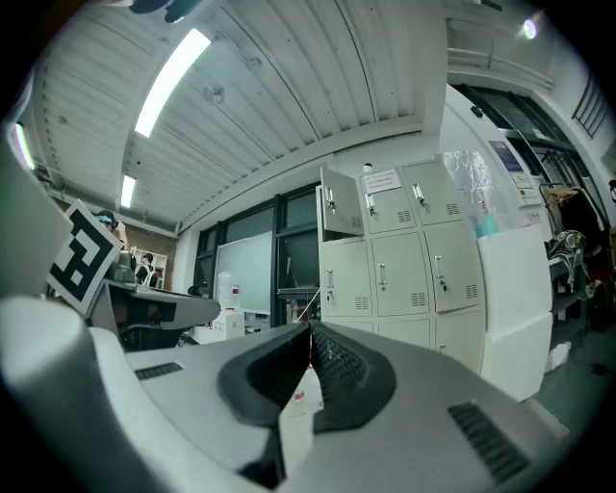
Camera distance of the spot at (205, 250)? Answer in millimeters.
3232mm.
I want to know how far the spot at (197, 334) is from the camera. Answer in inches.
81.0in.
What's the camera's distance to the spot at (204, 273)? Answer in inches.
115.9in.
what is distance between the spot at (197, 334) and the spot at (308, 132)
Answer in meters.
3.705m.
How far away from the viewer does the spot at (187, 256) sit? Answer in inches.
117.6in.
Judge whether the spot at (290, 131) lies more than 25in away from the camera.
Yes.
